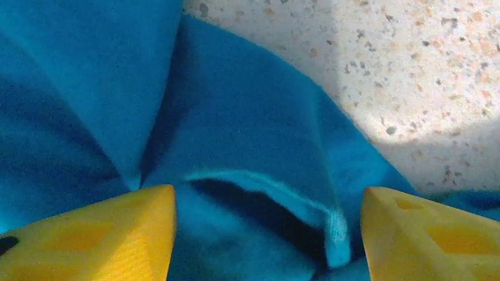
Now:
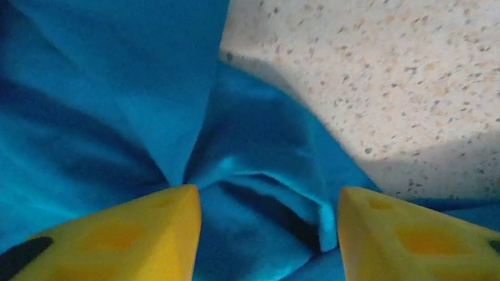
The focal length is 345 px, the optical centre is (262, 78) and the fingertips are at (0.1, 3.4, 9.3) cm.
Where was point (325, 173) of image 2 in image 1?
[333, 162]
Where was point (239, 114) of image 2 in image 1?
[215, 86]
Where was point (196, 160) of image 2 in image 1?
[158, 149]
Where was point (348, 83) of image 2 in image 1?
[364, 41]
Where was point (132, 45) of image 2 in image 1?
out of view
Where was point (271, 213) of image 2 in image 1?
[260, 217]
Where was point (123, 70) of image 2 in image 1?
[52, 29]
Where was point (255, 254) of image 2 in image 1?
[238, 272]
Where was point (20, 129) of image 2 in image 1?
out of view
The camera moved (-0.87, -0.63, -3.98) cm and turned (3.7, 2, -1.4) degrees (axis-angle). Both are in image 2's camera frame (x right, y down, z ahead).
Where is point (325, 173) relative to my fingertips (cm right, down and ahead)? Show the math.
In image 1: (333, 162)
Lens distortion: small
Corrected for the turn = (333, 162) rotated by (-3.7, -2, 1.4) degrees = (319, 187)
Parallax in y = 187 - 173 = 14 px
Pixels from centre = 187 - 78 = 109 px
Depth = (focal length * move down - pixels from centre * move ahead) / parallax = (345 * (-0.63) - 109 * (-3.98)) / 14 = (-217.35 - (-433.82)) / 14 = 216.47 / 14 = 15.5 cm
Right of the camera = (x - centre x) * depth / focal length = (325 - 262) * 15.5 / 345 = 2.8 cm
Down from the camera = (y - centre y) * depth / focal length = (173 - 78) * 15.5 / 345 = 4.3 cm
Offset = (right, down, depth) - fingertips = (2.8, 4.3, 15.5) - (0.1, 3.4, 9.3) = (2.7, 0.9, 6.2) cm
Would the fingertips close on that exact spot? no
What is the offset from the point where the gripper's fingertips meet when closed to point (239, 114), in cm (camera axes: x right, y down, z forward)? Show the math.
In image 1: (215, 86)
Lens distortion: small
Corrected for the turn = (215, 86) rotated by (-3.7, -2, 1.4) degrees = (202, 107)
Parallax in x = 202 - 239 = -37 px
Pixels from centre = 202 - 262 = -60 px
Depth = (focal length * move right - pixels from centre * move ahead) / parallax = (345 * (-0.87) - (-60) * (-3.98)) / (-37) = (-300.15 - 238.8) / (-37) = -538.95 / (-37) = 14.6 cm
Right of the camera = (x - centre x) * depth / focal length = (239 - 262) * 14.6 / 345 = -1.0 cm
Down from the camera = (y - centre y) * depth / focal length = (114 - 78) * 14.6 / 345 = 1.5 cm
Offset = (right, down, depth) - fingertips = (-1.0, 1.5, 14.6) - (0.1, 3.4, 9.3) = (-1.1, -1.9, 5.3) cm
Would the fingertips close on that exact spot? no
